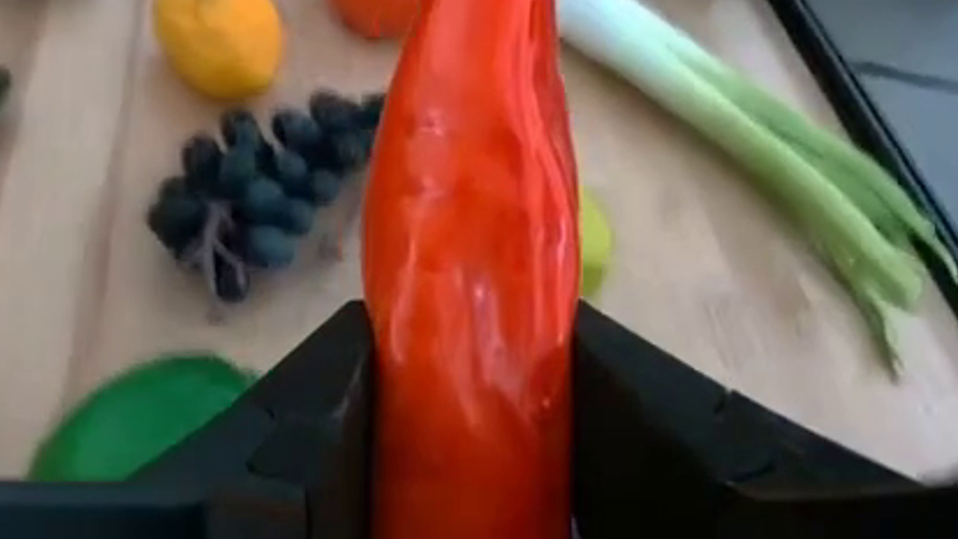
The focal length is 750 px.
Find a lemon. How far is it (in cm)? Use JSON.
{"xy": [218, 21], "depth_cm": 34.7}
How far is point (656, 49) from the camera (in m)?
0.457
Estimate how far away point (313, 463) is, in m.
0.061
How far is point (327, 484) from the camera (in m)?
0.064
